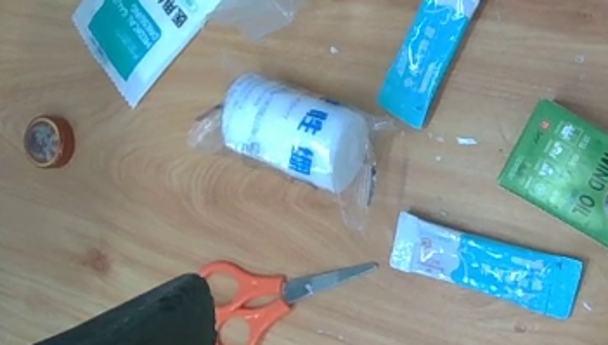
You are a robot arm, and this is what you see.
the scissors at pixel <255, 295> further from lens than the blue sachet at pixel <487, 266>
Yes

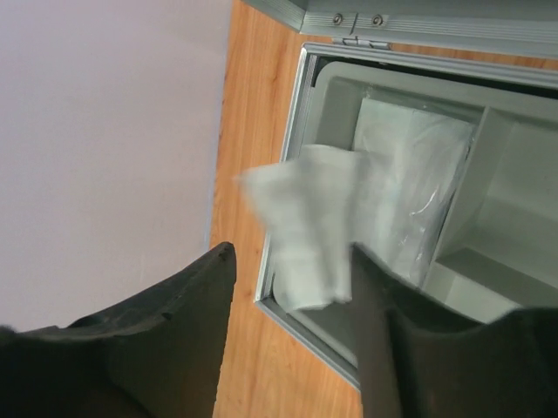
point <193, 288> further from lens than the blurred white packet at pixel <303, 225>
No

